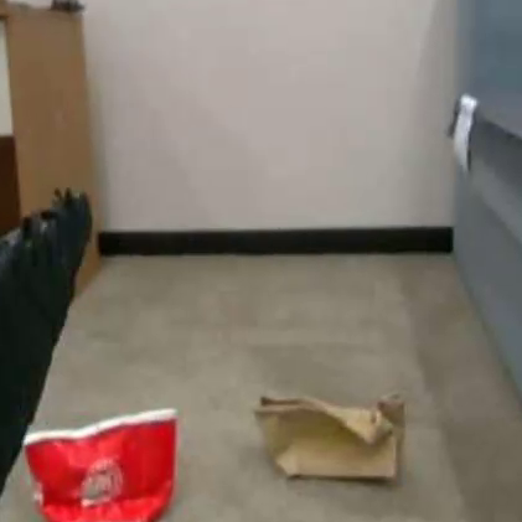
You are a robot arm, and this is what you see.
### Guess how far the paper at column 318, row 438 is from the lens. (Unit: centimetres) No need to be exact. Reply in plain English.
The range from the camera to the paper at column 318, row 438 is 74 cm.

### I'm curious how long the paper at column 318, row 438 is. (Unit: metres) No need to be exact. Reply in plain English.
The actual length of the paper at column 318, row 438 is close to 0.17 m.

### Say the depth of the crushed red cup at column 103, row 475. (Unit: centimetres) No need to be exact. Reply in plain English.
Relative to the camera, the crushed red cup at column 103, row 475 sits at a depth of 67 cm.

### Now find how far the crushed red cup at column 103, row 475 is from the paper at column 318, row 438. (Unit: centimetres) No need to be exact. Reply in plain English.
The distance separating the paper at column 318, row 438 and the crushed red cup at column 103, row 475 is roughly 25 cm.

